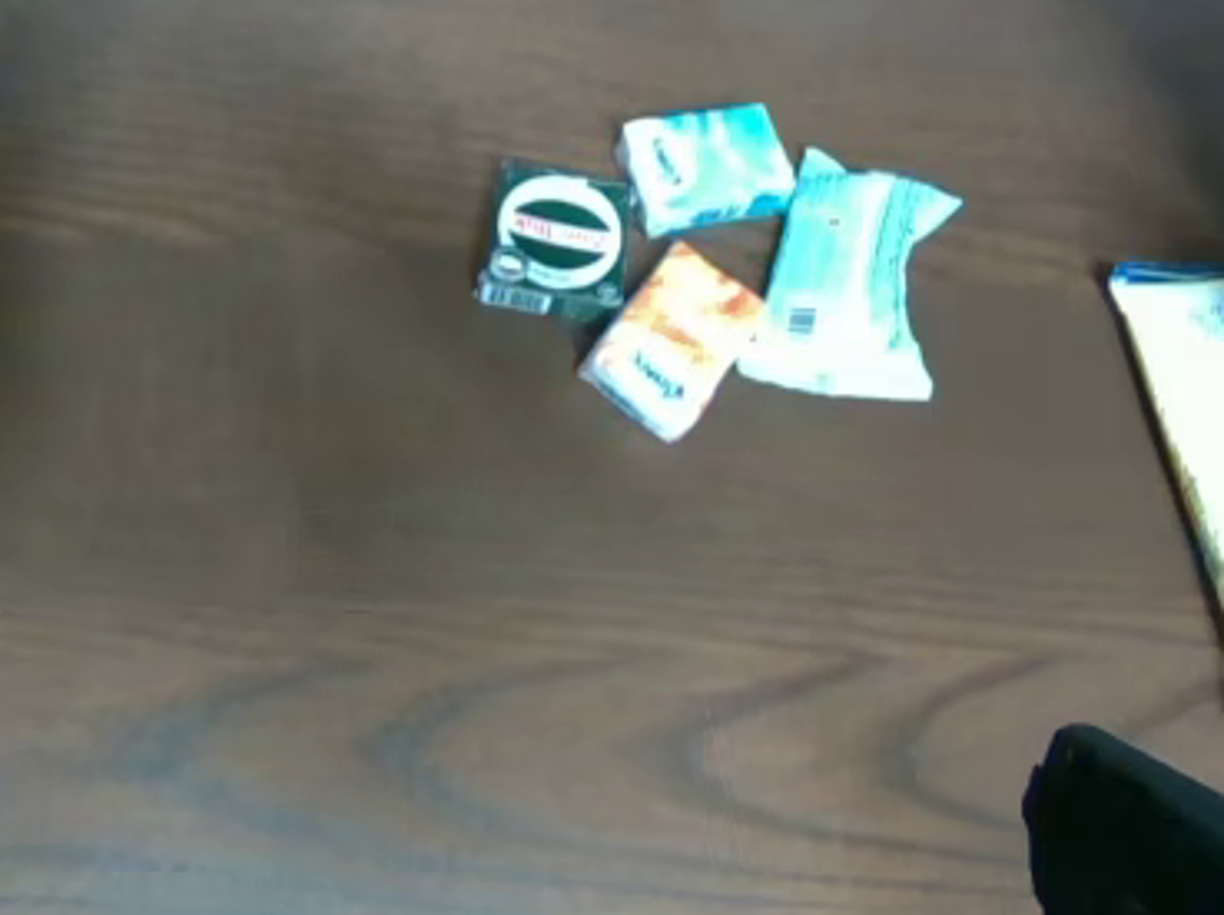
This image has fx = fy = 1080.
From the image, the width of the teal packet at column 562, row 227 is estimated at 59 millimeters.
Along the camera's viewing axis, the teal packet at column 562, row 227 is 481 millimeters out.
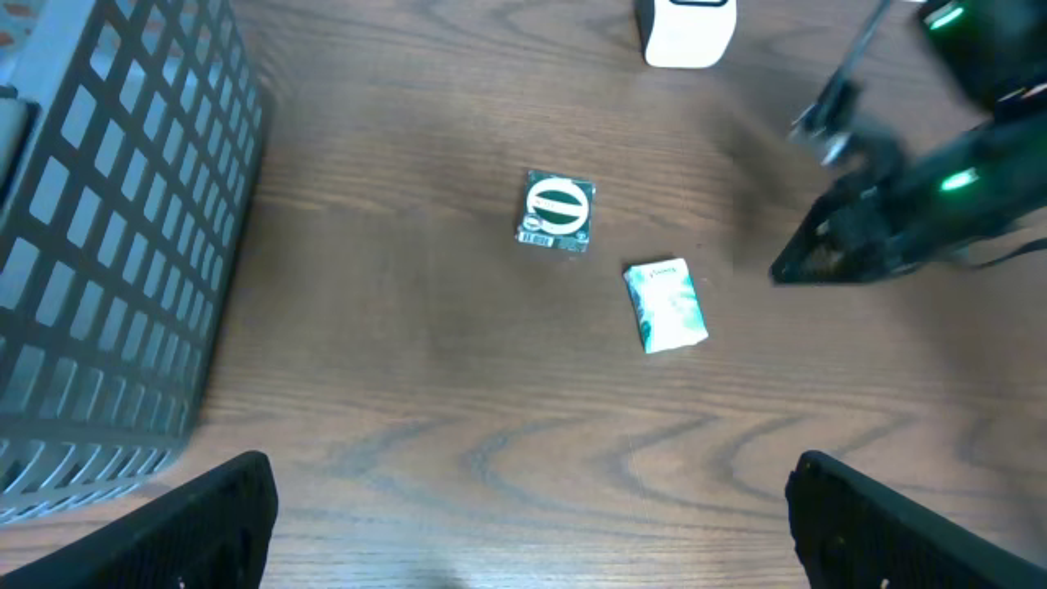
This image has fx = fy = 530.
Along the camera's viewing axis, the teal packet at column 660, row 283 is 472 millimeters out.
